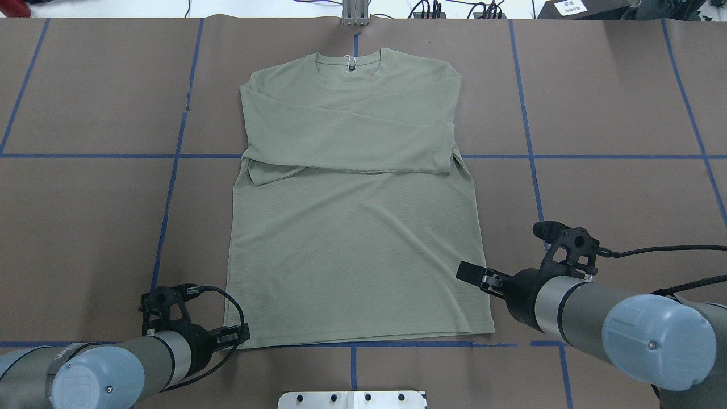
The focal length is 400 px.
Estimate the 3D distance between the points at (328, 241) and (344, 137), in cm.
24.3
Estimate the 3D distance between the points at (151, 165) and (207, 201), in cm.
16.3
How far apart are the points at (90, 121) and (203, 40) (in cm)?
33.1
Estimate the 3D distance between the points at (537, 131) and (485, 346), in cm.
50.5
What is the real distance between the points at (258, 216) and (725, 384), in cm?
75.0
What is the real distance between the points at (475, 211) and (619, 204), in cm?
31.5
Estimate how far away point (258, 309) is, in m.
0.77
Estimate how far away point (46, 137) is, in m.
0.90
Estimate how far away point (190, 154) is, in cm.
89.6
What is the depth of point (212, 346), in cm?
61.0
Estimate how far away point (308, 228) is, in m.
0.83
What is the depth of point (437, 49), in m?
1.01
